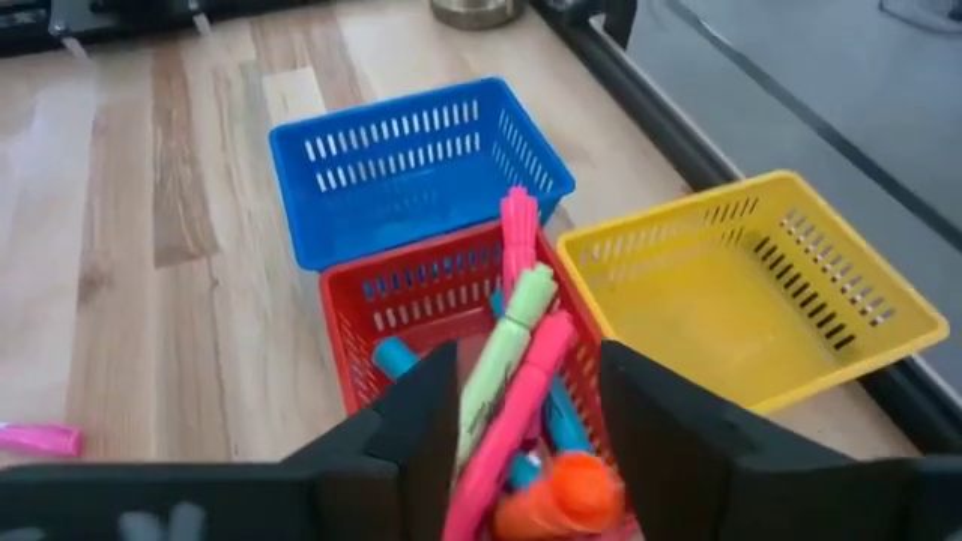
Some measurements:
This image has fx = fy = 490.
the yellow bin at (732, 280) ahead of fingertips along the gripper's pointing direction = 18.1 centimetres.
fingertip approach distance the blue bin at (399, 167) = 24.7 centimetres.
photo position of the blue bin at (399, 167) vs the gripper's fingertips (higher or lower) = Higher.
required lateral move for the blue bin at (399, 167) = Left.
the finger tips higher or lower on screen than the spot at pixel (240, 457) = Higher.
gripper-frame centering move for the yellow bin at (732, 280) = Right by 14.2 centimetres, down by 5.3 centimetres.
